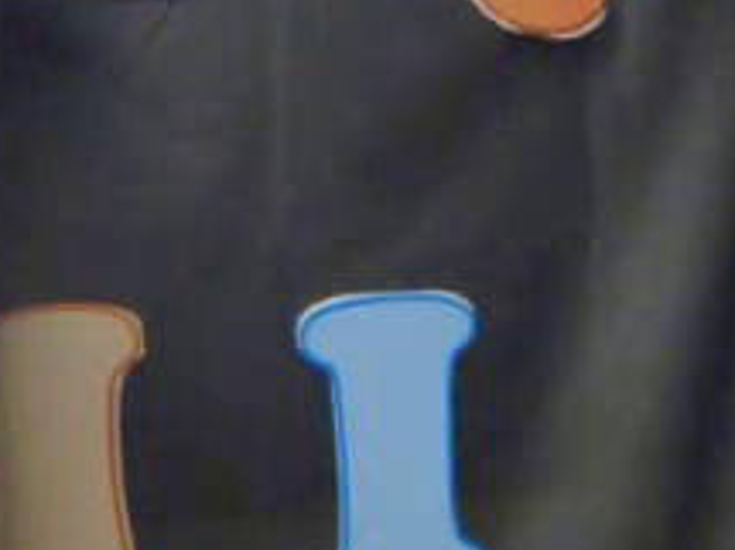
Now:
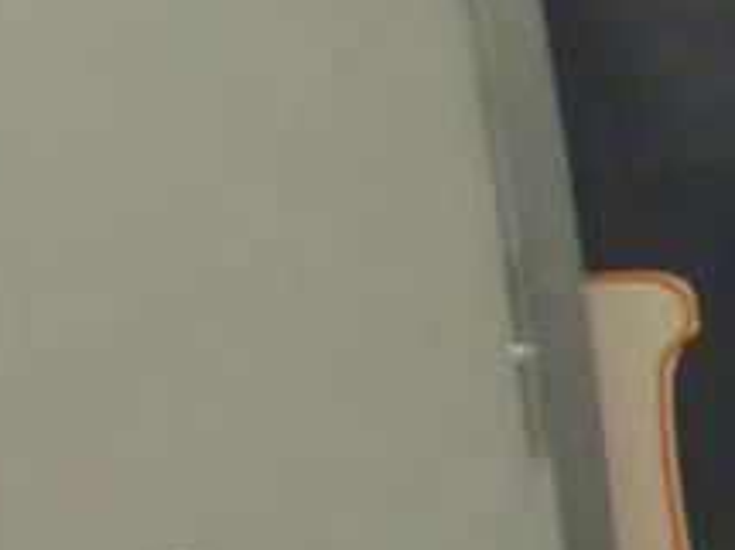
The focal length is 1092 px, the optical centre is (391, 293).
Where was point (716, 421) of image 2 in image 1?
[154, 432]
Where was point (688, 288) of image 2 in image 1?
[138, 322]
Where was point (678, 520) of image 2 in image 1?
[120, 509]
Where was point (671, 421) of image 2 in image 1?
[117, 428]
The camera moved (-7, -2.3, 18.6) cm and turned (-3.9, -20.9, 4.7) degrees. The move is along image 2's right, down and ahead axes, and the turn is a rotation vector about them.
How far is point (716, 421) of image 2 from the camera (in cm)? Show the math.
Same point in image 1: (154, 432)
Lens distortion: too large to triangulate
Depth by eye ~ 65.0 cm
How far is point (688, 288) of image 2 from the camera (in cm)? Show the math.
Same point in image 1: (138, 322)
Lens distortion: too large to triangulate
Depth by eye ~ 65.2 cm
